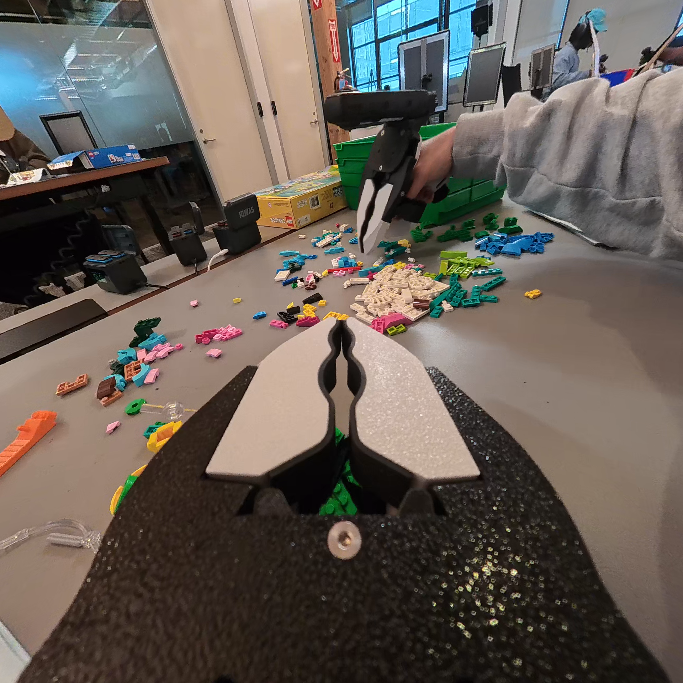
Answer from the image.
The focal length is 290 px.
Question: Next: depth of the spot at pixel x=551, y=331 minus depth of the spot at pixel x=122, y=466.
Answer: 4.5cm

Question: whats closer to the camera the spot at pixel x=444, y=416 or the spot at pixel x=109, y=439
Answer: the spot at pixel x=444, y=416

Question: Let me know the depth of the spot at pixel x=63, y=377.
Answer: 29.8cm

Question: Measure how much further back the spot at pixel x=381, y=72 is relative to the spot at pixel x=472, y=189.
Answer: 447.5cm

